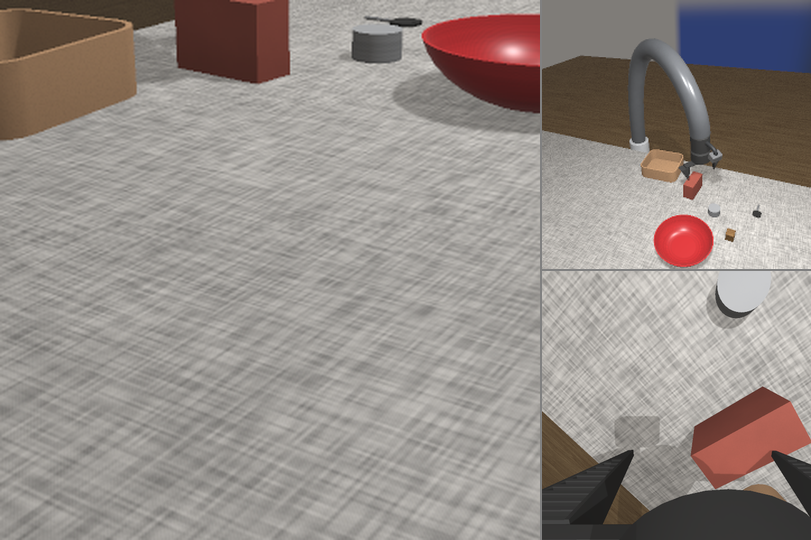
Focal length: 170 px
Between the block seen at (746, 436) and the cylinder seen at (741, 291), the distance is 4.3 in.
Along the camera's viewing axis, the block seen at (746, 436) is 4.8 in out.
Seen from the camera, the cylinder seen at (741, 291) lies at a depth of 4.9 in.
